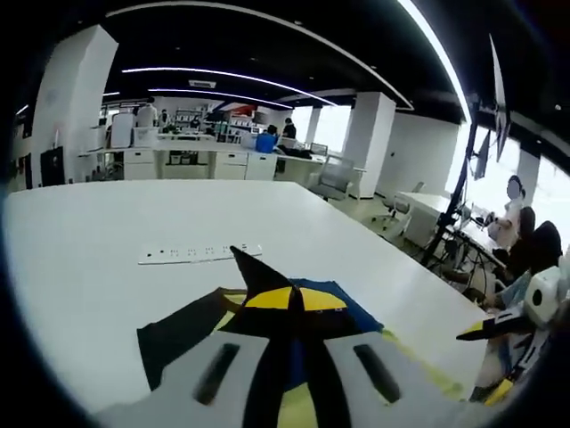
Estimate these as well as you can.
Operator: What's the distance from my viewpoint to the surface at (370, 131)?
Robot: Approximately 3.89 metres
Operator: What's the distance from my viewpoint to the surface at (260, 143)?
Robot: Approximately 2.46 metres
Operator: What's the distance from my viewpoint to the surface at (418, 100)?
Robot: Approximately 3.32 metres
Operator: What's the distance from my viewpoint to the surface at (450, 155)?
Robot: Approximately 3.22 metres
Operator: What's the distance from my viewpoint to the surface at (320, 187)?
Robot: Approximately 2.76 metres
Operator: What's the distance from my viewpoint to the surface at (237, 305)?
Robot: Approximately 0.27 metres
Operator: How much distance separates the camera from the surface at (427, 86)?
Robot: Approximately 2.43 metres
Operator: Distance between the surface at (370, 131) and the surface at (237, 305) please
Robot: Approximately 4.54 metres
